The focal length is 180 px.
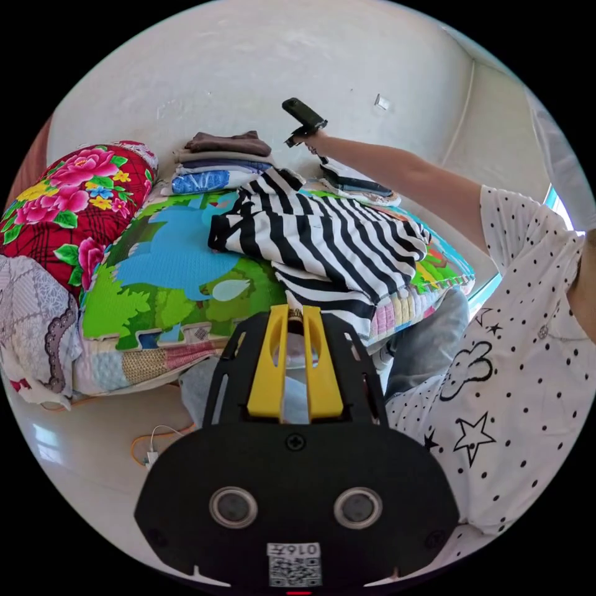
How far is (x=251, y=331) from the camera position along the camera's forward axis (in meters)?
0.095

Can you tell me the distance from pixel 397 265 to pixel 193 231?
22.84 inches

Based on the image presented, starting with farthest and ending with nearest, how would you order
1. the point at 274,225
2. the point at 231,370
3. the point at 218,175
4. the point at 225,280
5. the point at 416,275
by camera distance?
the point at 218,175 > the point at 416,275 > the point at 274,225 > the point at 225,280 > the point at 231,370

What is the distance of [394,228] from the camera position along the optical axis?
537 millimetres

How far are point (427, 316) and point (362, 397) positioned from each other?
2.011 feet

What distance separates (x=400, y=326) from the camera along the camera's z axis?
17.44 inches

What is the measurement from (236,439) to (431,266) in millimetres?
744

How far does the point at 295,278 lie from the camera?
0.362m

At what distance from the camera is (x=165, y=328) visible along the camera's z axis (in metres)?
0.234

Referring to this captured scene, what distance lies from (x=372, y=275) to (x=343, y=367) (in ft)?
1.279

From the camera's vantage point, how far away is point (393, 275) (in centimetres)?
41.8

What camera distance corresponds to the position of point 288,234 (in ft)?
1.359

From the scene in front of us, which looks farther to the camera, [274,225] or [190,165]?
[190,165]

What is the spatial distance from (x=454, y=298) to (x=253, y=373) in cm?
74.3

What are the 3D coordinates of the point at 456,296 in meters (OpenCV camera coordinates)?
(0.591, -0.025, 0.508)

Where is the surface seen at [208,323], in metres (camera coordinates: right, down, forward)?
(-0.151, 0.034, 0.262)

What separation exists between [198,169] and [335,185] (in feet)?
2.354

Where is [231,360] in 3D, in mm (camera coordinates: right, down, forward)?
(-34, 28, 78)

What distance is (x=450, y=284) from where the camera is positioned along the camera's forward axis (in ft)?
1.695

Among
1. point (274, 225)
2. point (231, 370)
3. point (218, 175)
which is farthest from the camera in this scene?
point (218, 175)

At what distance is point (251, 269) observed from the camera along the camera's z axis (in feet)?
1.165

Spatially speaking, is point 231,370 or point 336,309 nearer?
point 231,370

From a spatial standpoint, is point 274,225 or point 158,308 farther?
point 274,225
